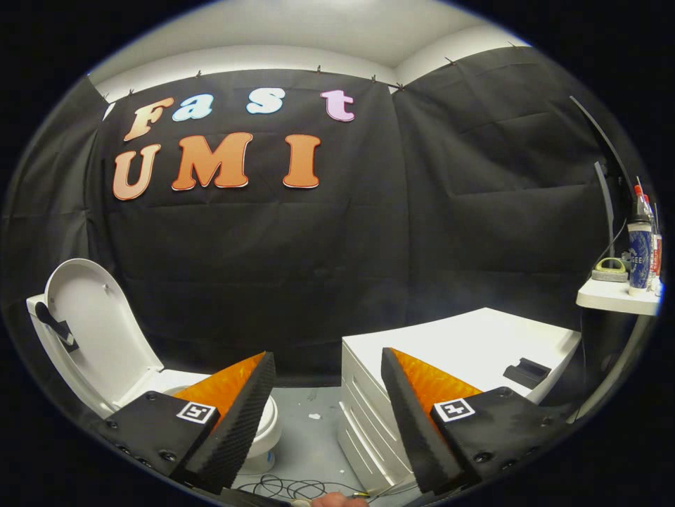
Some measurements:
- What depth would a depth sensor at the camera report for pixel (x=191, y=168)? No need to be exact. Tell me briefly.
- The distance between the lens and pixel (x=191, y=168) is 877 mm.
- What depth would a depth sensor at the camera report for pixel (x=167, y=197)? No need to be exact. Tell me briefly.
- The distance between the lens and pixel (x=167, y=197) is 861 mm.
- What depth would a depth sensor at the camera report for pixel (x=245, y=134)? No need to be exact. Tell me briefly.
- The distance between the lens and pixel (x=245, y=134) is 933 mm.
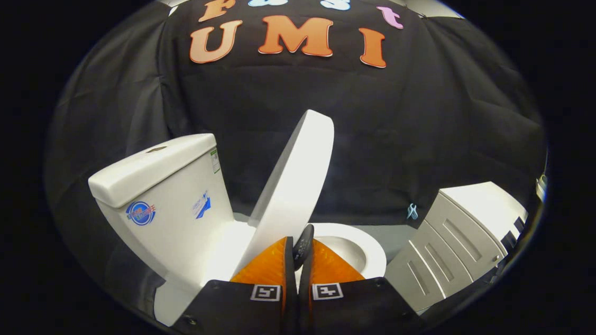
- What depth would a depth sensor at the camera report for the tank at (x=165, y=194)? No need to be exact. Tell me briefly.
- The distance between the lens and the tank at (x=165, y=194) is 222 mm.
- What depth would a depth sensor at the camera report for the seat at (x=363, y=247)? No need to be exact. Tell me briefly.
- The distance between the lens and the seat at (x=363, y=247) is 447 mm.
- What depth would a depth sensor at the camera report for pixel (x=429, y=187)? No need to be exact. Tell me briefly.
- The distance between the lens and pixel (x=429, y=187) is 1037 mm.
